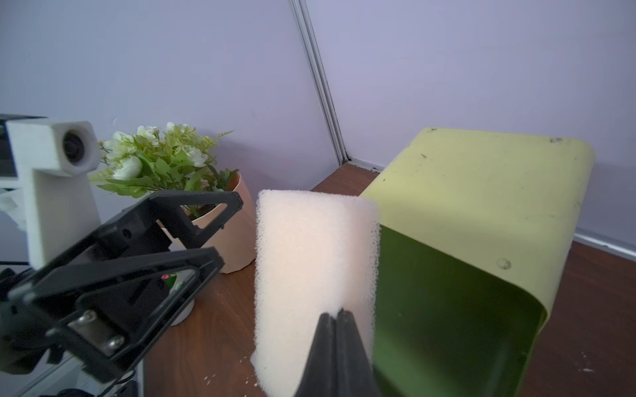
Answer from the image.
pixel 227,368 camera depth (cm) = 41.3
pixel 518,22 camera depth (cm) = 30.3
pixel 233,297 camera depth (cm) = 53.1
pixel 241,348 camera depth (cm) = 43.2
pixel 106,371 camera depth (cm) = 12.6
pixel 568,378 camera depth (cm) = 27.9
